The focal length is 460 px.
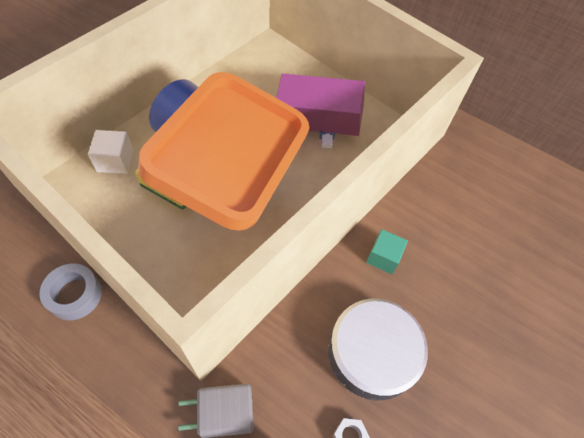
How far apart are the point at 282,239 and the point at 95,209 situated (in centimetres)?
24.6

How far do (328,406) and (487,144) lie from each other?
36.9 cm

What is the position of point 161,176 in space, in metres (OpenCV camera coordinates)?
(-0.100, -0.033, 0.356)

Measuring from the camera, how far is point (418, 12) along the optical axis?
2.342ft

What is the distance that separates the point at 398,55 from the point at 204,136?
0.840ft

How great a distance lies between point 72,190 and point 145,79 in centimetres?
15.0

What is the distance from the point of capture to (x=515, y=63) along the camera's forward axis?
68.0 cm

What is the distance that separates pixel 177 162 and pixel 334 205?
13.5 cm

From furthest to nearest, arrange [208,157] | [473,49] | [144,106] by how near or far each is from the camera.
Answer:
[473,49]
[144,106]
[208,157]

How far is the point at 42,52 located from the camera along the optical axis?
60.7 centimetres

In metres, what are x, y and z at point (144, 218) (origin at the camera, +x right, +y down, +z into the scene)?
(-0.156, 0.000, 0.489)

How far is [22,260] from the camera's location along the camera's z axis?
0.46 m

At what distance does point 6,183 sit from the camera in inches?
19.85

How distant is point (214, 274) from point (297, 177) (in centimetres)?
14.6

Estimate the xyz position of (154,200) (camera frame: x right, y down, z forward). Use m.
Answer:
(-0.149, -0.020, 0.500)

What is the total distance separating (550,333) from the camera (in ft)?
1.49

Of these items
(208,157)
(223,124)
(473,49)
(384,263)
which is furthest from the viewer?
(473,49)

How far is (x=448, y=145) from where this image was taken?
1.856ft

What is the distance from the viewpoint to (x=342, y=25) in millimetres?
555

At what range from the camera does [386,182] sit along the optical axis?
48.8cm

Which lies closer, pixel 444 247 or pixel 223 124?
pixel 223 124

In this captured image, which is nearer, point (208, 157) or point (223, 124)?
point (208, 157)

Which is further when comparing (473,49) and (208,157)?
(473,49)
